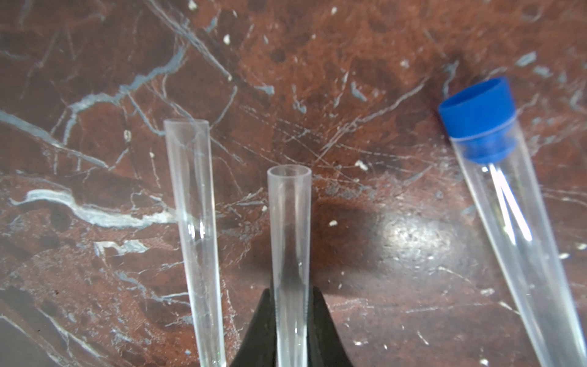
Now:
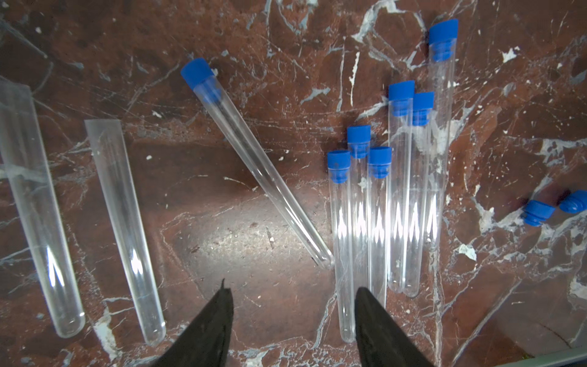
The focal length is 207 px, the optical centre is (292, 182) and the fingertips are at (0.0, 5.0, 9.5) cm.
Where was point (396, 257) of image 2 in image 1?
out of view
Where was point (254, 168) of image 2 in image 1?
[514, 265]
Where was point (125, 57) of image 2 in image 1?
[336, 74]
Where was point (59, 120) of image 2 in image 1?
[233, 163]
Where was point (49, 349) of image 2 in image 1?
out of view
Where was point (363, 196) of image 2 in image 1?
out of view
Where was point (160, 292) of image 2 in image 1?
out of view
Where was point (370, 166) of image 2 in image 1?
out of view
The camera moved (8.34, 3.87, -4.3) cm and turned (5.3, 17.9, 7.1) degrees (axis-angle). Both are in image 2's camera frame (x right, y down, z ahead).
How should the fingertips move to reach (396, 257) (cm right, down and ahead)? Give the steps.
Same point in image 1: out of view, so can't triangulate
Depth ≈ 17.7 cm
Right of the camera ≈ 9.0 cm
Down from the camera ≈ 6.0 cm
Offset = (right, down, depth) - fingertips = (9.0, 6.0, 17.7) - (0.0, 5.0, 9.5) = (9.0, 1.0, 8.2) cm
Would closing now pinch that exact spot? no
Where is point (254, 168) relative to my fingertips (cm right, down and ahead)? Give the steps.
Same point in image 1: (514, 265)
Lens distortion: small
Corrected for the turn = (514, 265) rotated by (-5.3, -17.9, -7.1) degrees = (419, 247)
Parallax in x = 419 - 254 = 165 px
Pixels from centre = 419 - 292 = 127 px
Depth = (focal length · move right - pixels from centre · move ahead) / parallax = (207 · 8.34 - 127 · (-4.3)) / 165 = (1726.38 - (-546.1)) / 165 = 2272.48 / 165 = 13.8 cm
Right of the camera = (x - centre x) · depth / focal length = (254 - 292) · 13.8 / 207 = -2.5 cm
Down from the camera = (y - centre y) · depth / focal length = (168 - 182) · 13.8 / 207 = -0.9 cm
Offset = (right, down, depth) - fingertips = (-2.5, -0.9, 13.8) - (0.0, 5.0, 9.5) = (-2.5, -5.9, 4.3) cm
Would closing now pinch that exact spot? no
